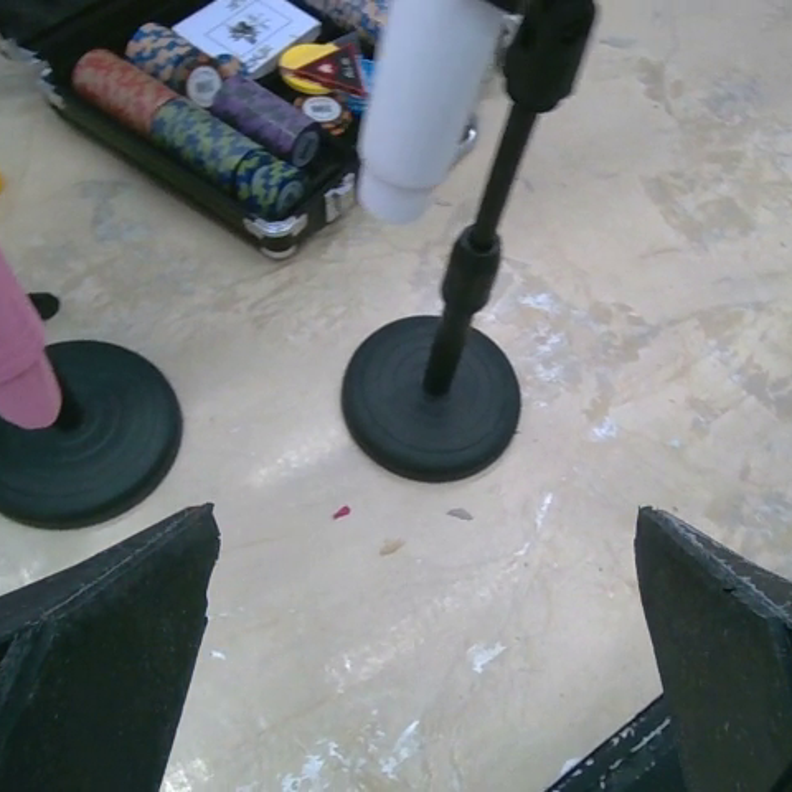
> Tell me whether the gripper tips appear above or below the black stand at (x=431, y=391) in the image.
below
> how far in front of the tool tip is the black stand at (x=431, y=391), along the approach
20.4 cm
